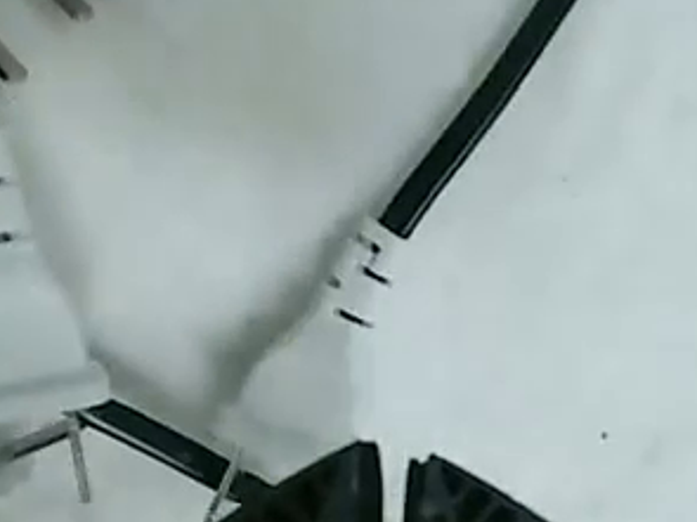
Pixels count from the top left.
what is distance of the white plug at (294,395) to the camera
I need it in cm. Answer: about 17.2 cm
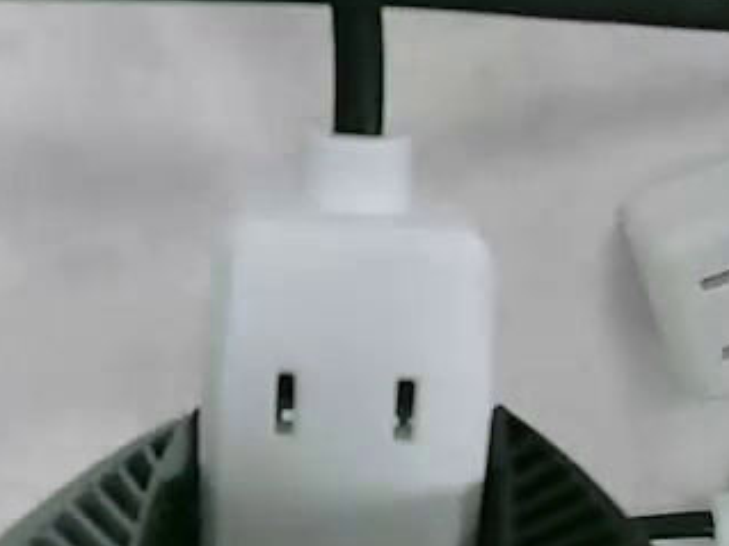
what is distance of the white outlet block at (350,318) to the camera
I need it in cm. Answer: about 10.3 cm
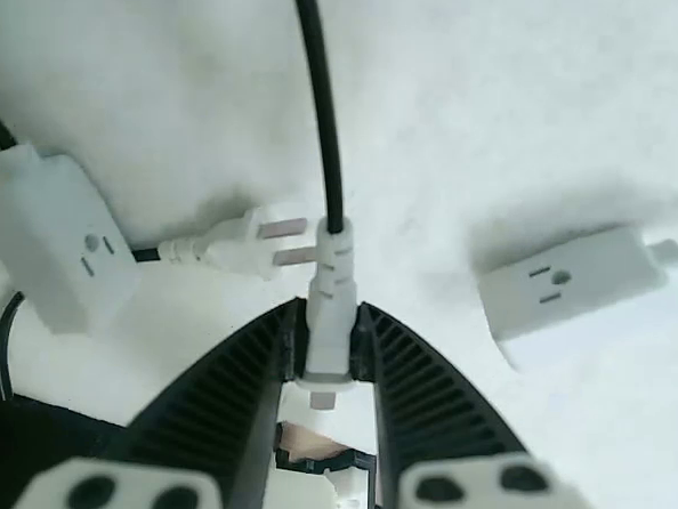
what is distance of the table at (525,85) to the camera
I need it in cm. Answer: about 12.9 cm
